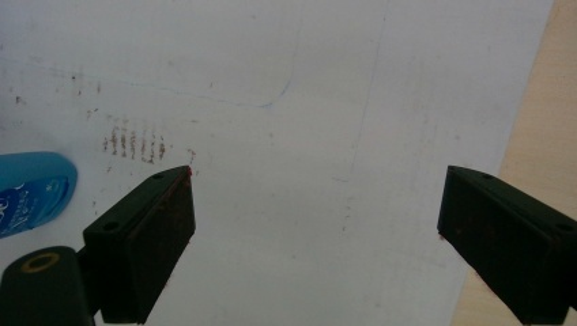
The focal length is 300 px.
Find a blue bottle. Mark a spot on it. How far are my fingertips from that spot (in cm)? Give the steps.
Where the fingertips would meet: pixel (311, 180), depth: about 11.2 cm
Blue bottle: pixel (38, 173), depth: about 28.0 cm
Forward = object depth - fingertip depth = 28.0 - 11.2 = 16.8 cm
Right of the fingertips: about -24.7 cm
Down from the fingertips: about 0.3 cm
Distance = sqrt(forward^2 + right^2 + down^2) = sqrt(16.8^2 + (-24.7)^2 + 0.3^2) = 29.9 cm
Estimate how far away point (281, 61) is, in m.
0.259
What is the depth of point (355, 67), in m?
0.249
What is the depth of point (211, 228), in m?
0.294
